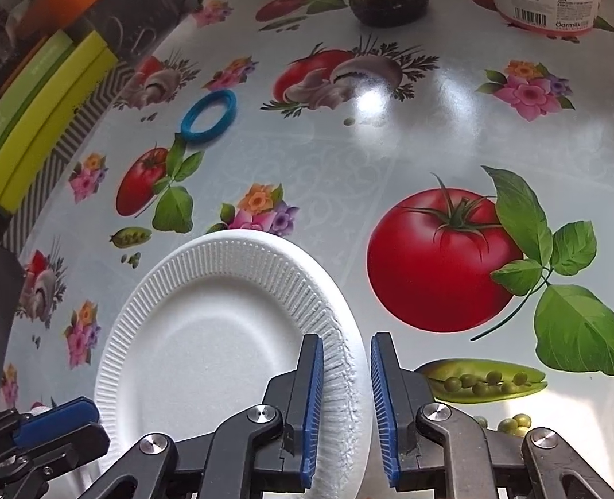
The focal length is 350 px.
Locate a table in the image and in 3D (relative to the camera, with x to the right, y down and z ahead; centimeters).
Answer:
(458,139), at (7.8, -5.8, 16.6)

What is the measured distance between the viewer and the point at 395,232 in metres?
0.159

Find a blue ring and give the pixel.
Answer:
(208, 116)

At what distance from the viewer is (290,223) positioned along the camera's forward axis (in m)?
0.186

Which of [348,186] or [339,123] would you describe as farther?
[339,123]

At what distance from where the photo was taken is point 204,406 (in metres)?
0.156

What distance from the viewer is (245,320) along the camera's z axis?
16.3cm

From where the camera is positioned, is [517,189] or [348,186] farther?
[348,186]

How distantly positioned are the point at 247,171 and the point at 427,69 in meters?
0.135

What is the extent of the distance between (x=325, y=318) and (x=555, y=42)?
0.241 metres

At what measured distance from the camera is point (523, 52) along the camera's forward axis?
0.175 meters

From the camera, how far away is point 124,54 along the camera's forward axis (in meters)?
0.452

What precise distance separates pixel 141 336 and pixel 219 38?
337mm

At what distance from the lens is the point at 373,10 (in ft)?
0.749

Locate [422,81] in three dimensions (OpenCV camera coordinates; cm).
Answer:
(7.0, -10.5, 19.4)

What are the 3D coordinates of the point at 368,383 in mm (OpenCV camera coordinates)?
(21, 47, 116)

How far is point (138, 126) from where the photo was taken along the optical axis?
0.329 meters

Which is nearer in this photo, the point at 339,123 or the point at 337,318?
the point at 337,318

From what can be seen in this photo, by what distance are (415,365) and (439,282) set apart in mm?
36
